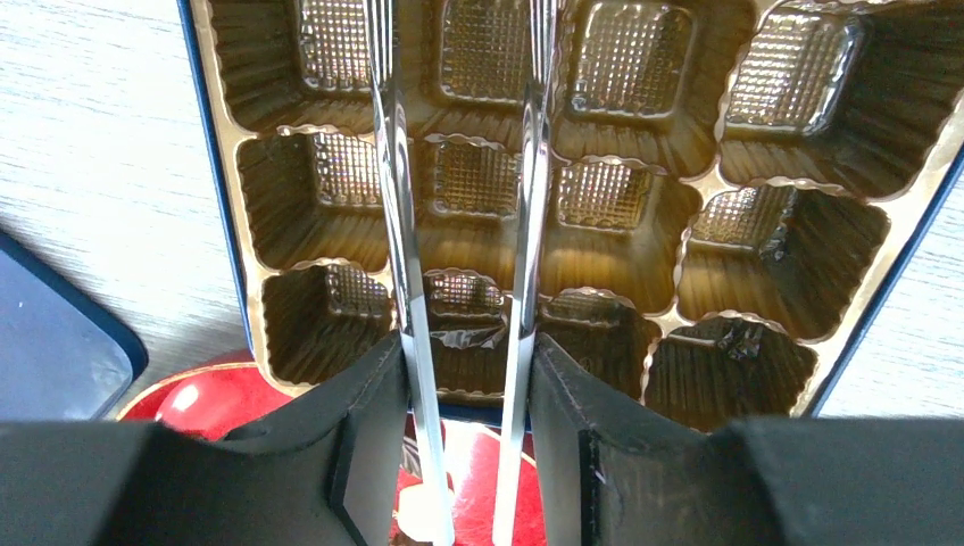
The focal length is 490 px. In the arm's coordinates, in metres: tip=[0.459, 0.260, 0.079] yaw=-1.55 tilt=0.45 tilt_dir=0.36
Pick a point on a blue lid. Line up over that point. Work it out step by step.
Blue lid: at (72, 353)
Spot straight below the gripper: (489, 264)
Offset right in the image: about -0.235 m
Offset up in the image: about -0.075 m
Image right, in the arm's axes = (cos(yaw), sin(yaw)) = (cos(-1.55), sin(-1.55)) = (0.021, -1.000)
Image up, in the arm's axes = (-sin(yaw), cos(yaw)) = (1.000, 0.021)
Move = offset right * image right + offset up * image up = -0.235 * (0.021, -1.000) + (-0.075) * (1.000, 0.021) = (-0.080, 0.233) m
Target = tip + move = (0.459, 0.260) + (-0.080, 0.233) = (0.379, 0.493) m
Length of the move = sqrt((-0.080)^2 + 0.233^2) = 0.246 m
Lined up already (within 0.02 m)? 0.246 >= 0.02, so no
